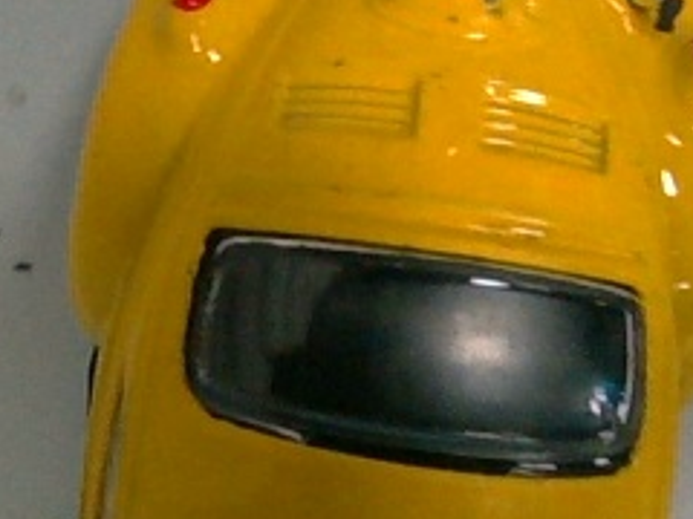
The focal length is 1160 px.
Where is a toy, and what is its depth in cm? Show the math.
Pixel: (388, 448)
Edge pixels: (90, 410), (680, 410)
Size in the image = 680 - 90 = 590 px
Physical size ≈ 3.8 cm
Distance = focal length · physical size / size in the image = 1160 · 3.8 / 590 = 7.5 cm
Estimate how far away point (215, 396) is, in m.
0.070
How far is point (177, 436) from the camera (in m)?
0.071
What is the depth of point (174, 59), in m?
0.077
